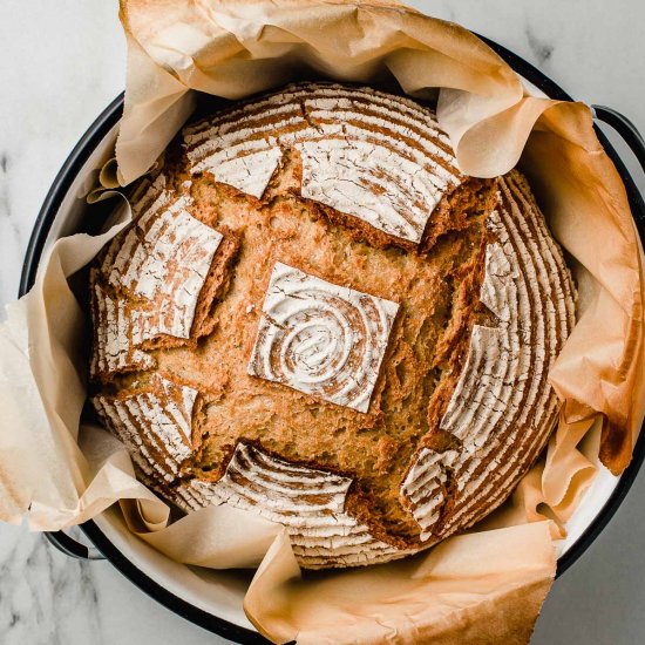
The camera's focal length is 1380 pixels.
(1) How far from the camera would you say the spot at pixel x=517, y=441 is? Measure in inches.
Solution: ~25.9 inches
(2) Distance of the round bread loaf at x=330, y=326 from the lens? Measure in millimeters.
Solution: ~620 millimeters
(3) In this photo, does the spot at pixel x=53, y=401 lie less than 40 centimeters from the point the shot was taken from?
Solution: no
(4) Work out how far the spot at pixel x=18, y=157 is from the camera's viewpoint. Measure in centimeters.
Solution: ~72.7 centimeters
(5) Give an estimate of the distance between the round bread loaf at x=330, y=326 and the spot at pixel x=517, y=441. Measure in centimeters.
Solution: ~11.2 centimeters
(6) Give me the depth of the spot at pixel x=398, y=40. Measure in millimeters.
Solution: ~612 millimeters
